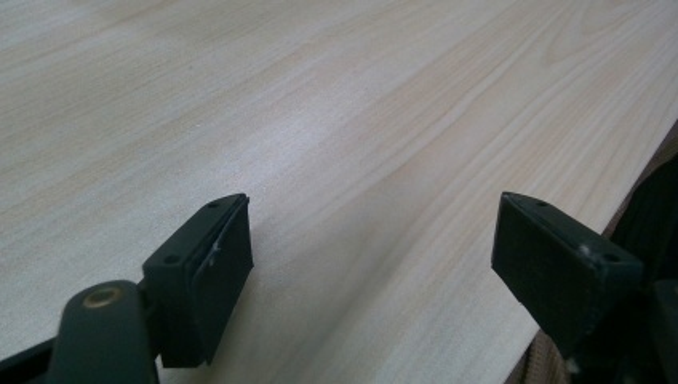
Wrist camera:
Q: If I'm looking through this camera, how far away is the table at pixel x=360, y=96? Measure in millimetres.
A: Estimated at 147mm.
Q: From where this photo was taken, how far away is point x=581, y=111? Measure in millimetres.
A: It's roughly 176mm from the lens.
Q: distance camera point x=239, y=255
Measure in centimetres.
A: Depth: 8.7cm.
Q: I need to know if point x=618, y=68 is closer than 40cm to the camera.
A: Yes
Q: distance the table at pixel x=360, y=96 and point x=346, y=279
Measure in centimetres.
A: About 7.5cm apart.
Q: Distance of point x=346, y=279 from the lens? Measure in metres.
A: That's 0.121m.
